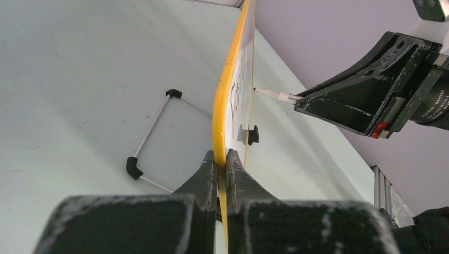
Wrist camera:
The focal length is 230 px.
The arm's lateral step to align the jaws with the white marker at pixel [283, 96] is 6.9 centimeters to the right.
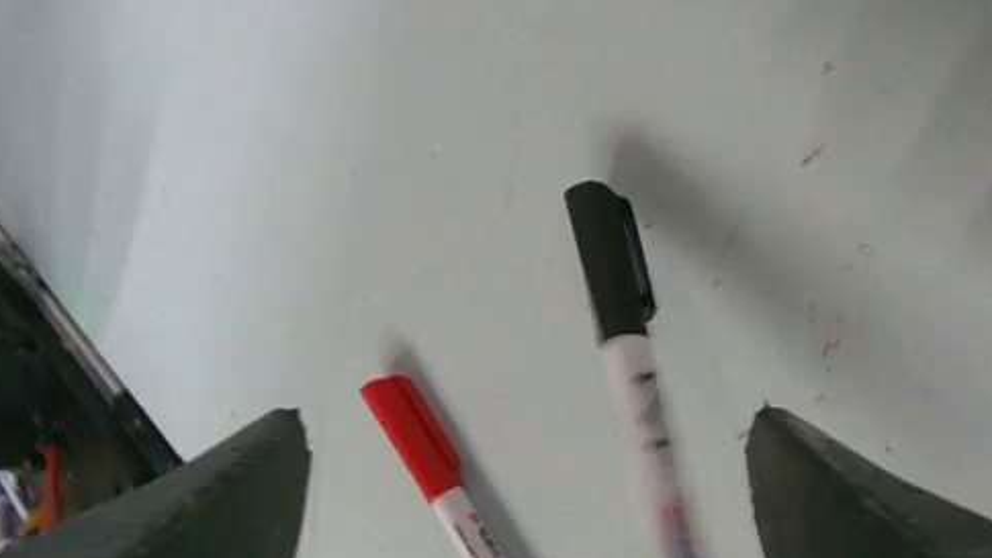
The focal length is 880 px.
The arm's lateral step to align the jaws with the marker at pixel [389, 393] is 4.3 centimeters to the left.
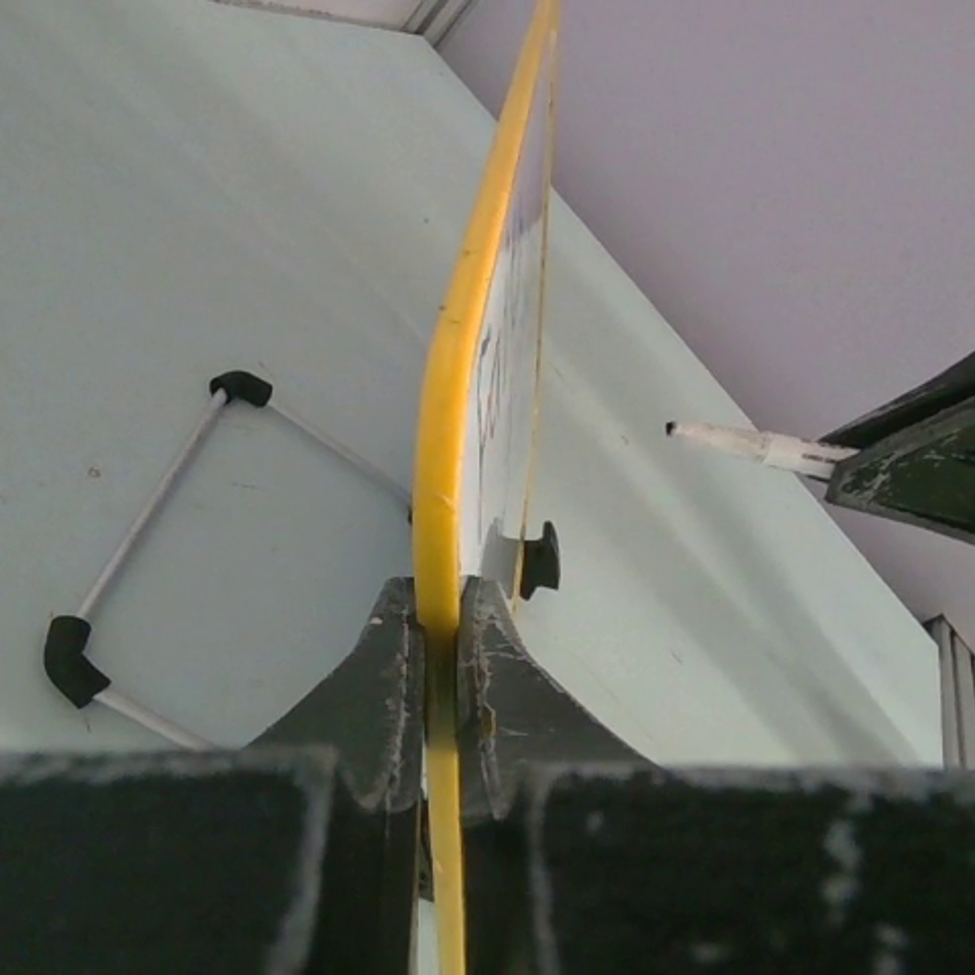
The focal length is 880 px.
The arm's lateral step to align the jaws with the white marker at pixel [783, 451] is 9.9 centimeters to the right.
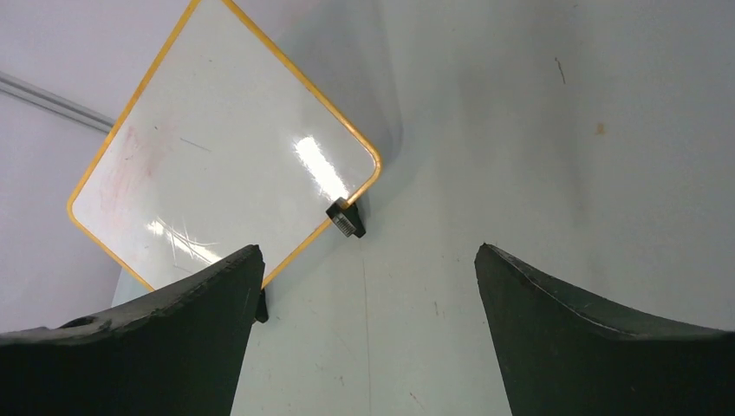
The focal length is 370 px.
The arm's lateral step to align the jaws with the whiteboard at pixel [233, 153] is 12.4 centimeters to the left.
